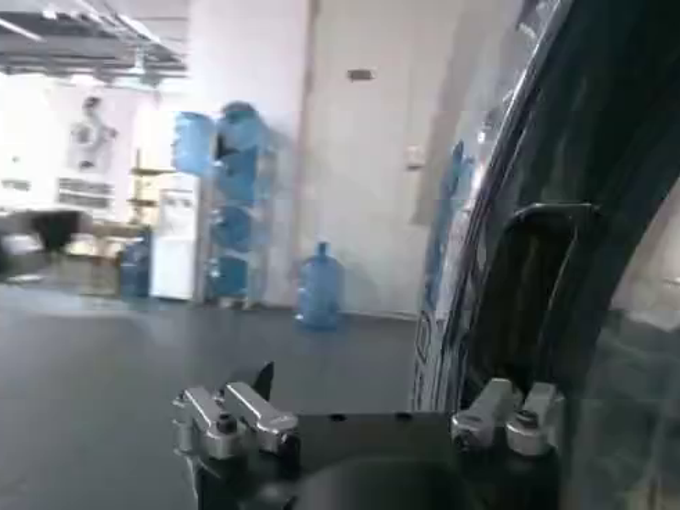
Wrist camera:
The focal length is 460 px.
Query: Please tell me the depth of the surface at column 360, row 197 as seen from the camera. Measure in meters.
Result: 3.3
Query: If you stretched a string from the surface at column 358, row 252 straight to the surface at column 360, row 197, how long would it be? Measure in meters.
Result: 0.4
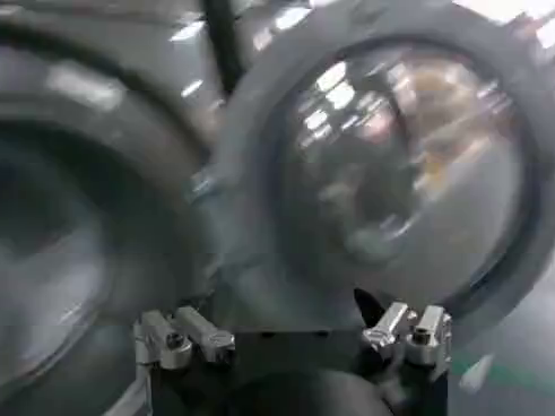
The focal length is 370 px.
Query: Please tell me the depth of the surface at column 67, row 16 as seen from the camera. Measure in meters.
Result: 0.4
